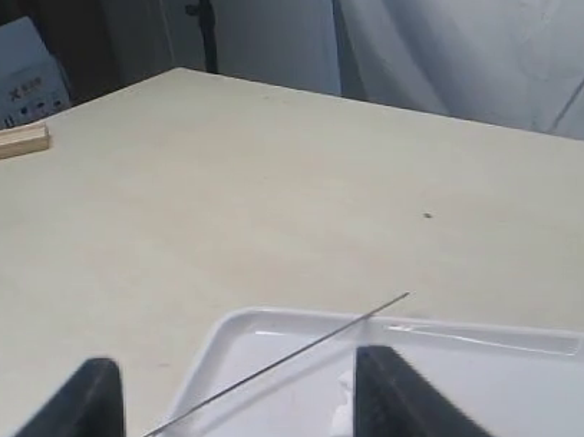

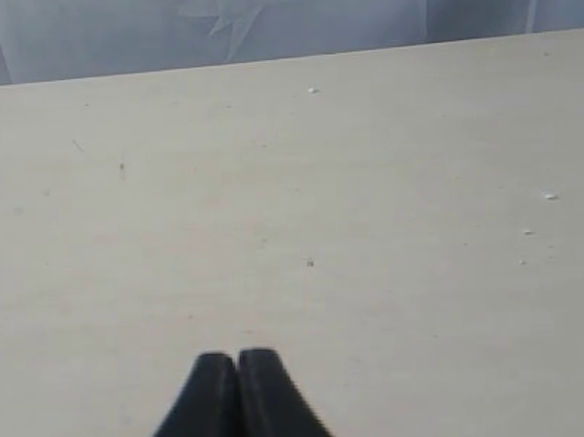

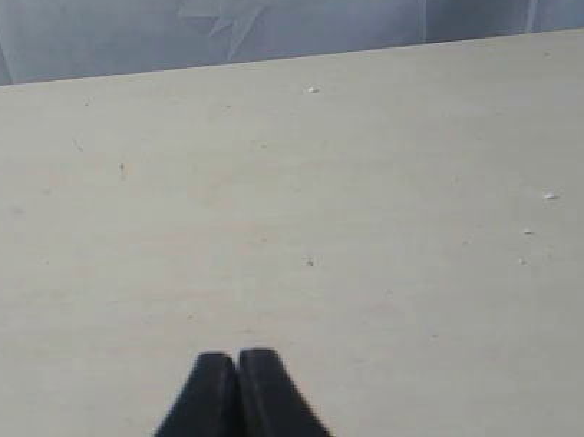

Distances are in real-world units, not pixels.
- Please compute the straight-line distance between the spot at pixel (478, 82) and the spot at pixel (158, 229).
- about 0.320 metres
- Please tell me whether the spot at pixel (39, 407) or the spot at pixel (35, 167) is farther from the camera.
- the spot at pixel (35, 167)
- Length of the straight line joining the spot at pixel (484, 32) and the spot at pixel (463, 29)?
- about 0.023 metres
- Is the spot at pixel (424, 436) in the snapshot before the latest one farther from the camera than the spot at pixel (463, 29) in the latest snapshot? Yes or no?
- no
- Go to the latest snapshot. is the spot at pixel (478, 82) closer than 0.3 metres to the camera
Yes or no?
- no
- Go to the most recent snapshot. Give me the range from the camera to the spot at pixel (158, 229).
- about 0.451 metres
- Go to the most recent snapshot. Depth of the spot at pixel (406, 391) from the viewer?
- about 0.336 metres
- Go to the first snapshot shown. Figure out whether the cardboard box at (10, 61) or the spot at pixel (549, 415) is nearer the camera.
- the spot at pixel (549, 415)
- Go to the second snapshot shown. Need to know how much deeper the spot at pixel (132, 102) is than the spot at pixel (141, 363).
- about 0.264 metres
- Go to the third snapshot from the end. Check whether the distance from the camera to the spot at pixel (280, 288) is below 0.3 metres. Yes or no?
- no
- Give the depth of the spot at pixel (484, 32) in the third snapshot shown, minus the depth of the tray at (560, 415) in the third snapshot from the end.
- 0.406 metres
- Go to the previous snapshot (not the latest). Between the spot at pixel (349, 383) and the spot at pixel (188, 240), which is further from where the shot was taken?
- the spot at pixel (188, 240)
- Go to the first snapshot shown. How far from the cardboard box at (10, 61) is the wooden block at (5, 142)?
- about 0.932 metres
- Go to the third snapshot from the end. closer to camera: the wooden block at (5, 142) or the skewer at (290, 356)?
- the skewer
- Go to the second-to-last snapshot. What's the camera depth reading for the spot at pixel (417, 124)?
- about 0.558 metres
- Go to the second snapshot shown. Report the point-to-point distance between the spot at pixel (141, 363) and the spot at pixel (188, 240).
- about 0.107 metres
